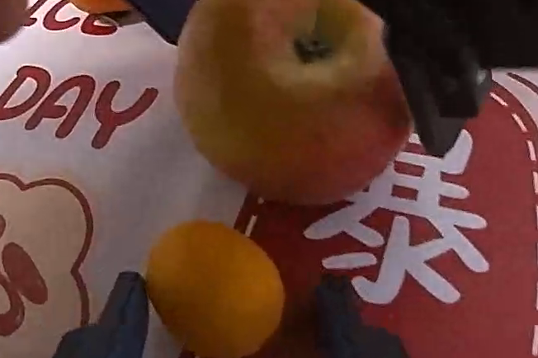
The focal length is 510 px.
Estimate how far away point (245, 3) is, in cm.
11.8
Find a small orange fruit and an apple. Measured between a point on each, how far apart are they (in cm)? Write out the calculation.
Small orange fruit: at (216, 288), depth ≈ 10.7 cm
Apple: at (285, 80), depth ≈ 11.4 cm
Difference across the image ≈ 4.8 cm
Depth difference = 11.4 - 10.7 = 0.7 cm
Total distance = √(difference across the image² + depth difference²) = √(4.8² + 0.7²) = 4.9 cm
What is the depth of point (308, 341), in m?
0.122
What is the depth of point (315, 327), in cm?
12.4
